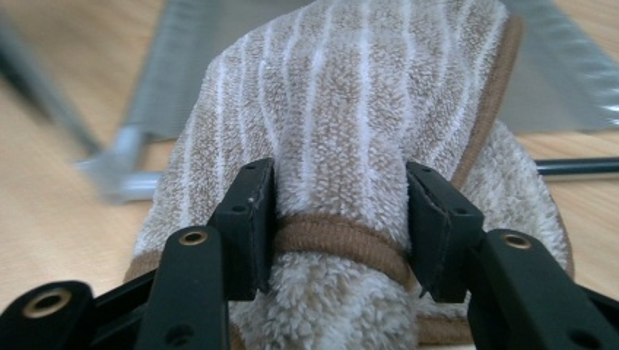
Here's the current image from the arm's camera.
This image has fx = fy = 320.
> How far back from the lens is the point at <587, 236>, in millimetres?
Approx. 130 millimetres.
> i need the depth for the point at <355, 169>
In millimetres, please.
Approx. 83 millimetres.
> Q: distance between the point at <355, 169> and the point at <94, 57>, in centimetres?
Approx. 17.8 centimetres.
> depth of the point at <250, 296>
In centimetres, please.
Approx. 7.2 centimetres.
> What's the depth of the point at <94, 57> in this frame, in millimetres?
Approx. 180 millimetres.
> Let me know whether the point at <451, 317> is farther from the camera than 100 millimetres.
No.
